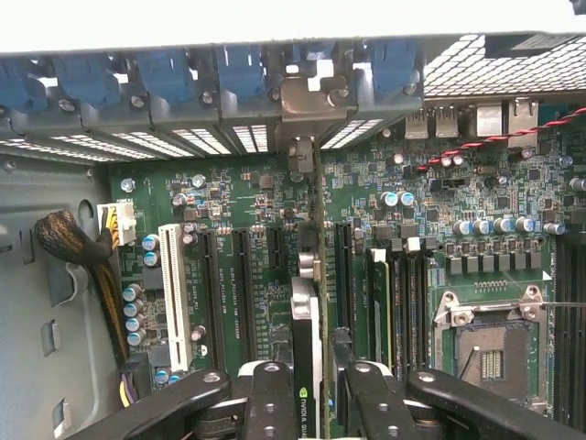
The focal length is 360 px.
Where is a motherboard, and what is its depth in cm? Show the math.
Pixel: (440, 252)
Edge pixels: (123, 285), (556, 270)
Span in the image = √((556 - 123)² + (285 - 270)²) = 433 px
Actual span ≈ 27.5 cm
Distance from the camera = focal length · actual span / span in the image = 360 · 27.5 / 433 = 22.9 cm
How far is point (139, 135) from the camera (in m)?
0.127
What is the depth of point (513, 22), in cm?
6.9
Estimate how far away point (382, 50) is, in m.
0.094
